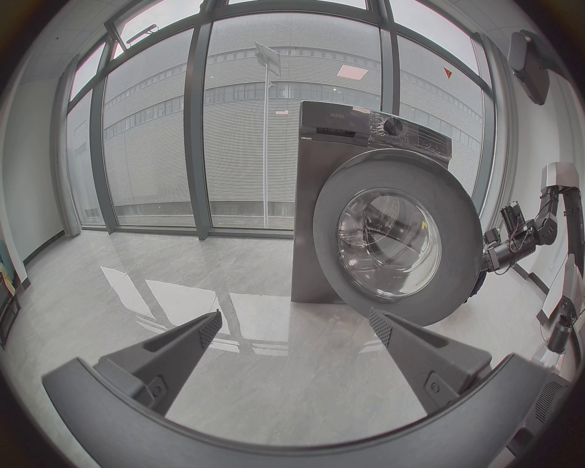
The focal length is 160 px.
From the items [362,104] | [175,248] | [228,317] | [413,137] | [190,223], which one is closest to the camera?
[413,137]

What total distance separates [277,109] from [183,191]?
40.90 inches

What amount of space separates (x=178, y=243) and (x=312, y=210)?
1280 mm

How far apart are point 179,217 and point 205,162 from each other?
1.935 feet

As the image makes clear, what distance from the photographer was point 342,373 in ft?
1.482

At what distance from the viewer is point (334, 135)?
0.421 metres

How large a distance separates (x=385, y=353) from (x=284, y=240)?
106.4cm

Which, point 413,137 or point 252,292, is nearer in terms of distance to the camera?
point 413,137

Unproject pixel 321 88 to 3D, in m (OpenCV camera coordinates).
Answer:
(0.215, -1.057, 0.888)

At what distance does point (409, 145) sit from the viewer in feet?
1.326

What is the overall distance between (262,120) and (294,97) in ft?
0.950

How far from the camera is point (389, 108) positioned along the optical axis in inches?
33.50

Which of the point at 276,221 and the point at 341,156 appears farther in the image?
the point at 276,221

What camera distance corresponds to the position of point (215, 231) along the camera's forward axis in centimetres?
136.1

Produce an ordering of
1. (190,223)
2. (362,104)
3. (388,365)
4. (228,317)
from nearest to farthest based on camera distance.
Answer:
(388,365)
(228,317)
(362,104)
(190,223)

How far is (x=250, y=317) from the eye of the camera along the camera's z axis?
67.0cm

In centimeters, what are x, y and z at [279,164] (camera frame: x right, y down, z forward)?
(-9.8, -53.4, 115.7)

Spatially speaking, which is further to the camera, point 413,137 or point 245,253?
point 245,253

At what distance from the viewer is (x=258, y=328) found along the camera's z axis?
2.049 feet

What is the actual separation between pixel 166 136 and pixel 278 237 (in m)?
1.342

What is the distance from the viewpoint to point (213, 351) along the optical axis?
50.3cm

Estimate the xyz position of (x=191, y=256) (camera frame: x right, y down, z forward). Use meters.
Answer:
(-0.759, 0.169, 1.064)

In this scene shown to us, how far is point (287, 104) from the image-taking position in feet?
3.117
